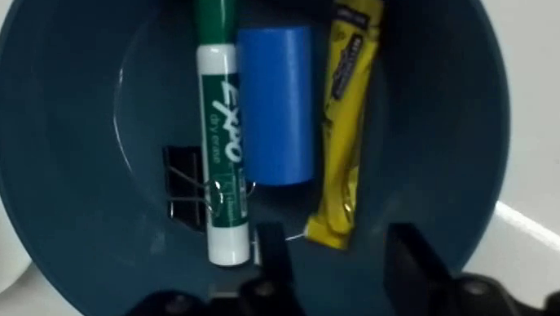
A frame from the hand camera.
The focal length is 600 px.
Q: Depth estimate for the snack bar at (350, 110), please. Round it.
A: Close to 25 cm.
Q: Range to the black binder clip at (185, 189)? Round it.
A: Looks like 26 cm.
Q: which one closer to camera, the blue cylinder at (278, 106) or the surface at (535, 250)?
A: Should be the blue cylinder at (278, 106).
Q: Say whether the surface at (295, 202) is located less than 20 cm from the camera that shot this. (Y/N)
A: N
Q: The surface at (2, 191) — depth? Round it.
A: I'd estimate 20 cm.
